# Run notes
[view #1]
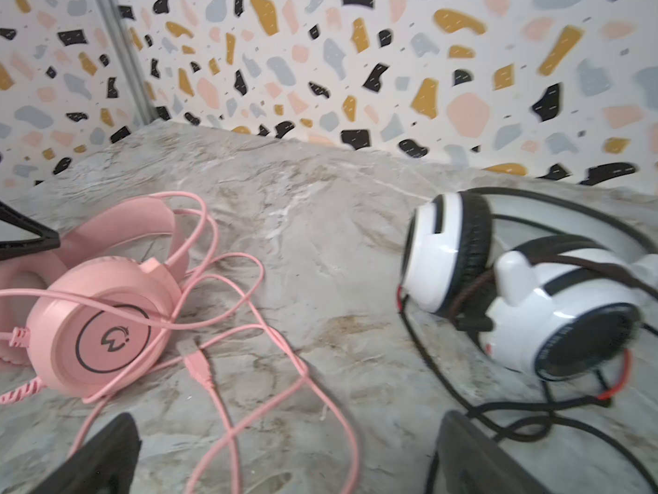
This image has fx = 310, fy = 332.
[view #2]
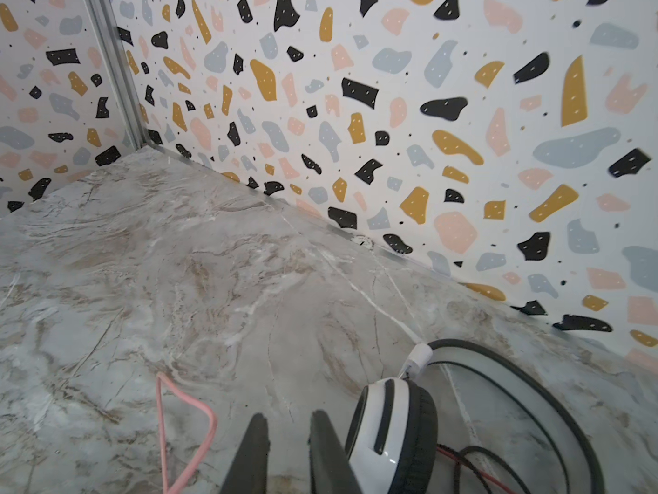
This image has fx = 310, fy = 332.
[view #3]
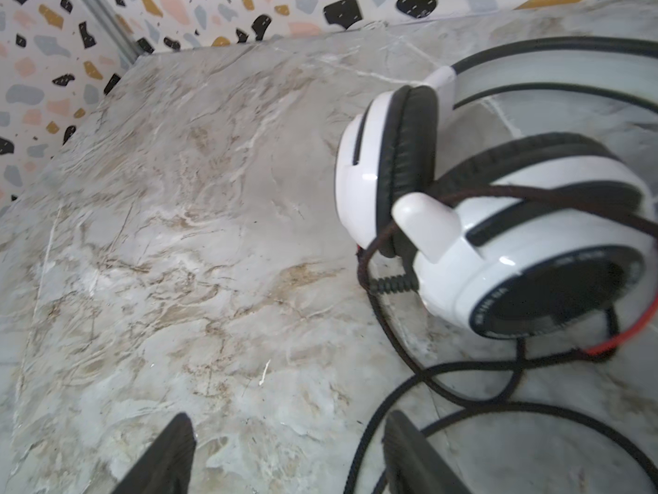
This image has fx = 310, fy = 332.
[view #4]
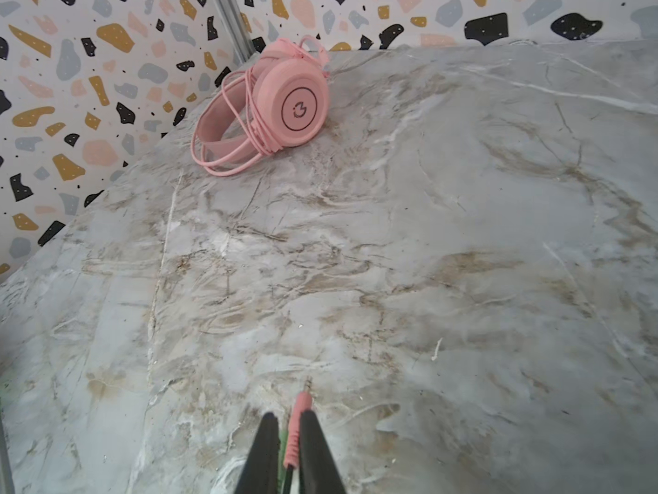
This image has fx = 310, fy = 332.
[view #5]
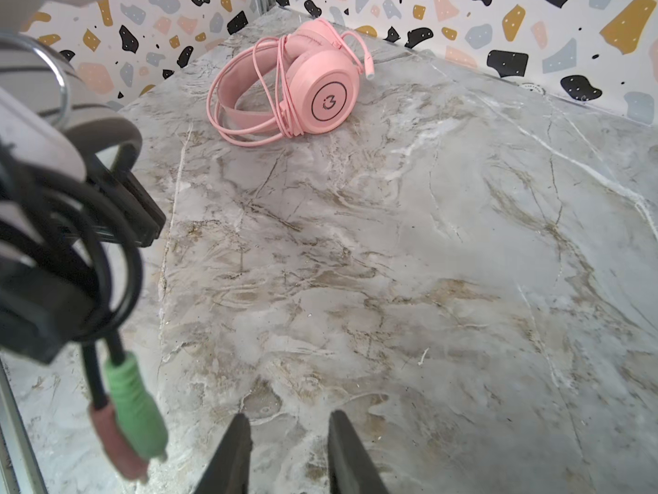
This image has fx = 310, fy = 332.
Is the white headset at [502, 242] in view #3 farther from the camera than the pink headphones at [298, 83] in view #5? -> no
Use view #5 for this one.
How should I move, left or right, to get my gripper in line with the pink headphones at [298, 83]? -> right
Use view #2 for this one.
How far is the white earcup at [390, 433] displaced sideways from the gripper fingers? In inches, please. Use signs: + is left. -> -3.0
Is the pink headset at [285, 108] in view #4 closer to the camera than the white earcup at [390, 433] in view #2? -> no
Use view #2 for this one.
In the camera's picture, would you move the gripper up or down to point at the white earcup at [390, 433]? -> down
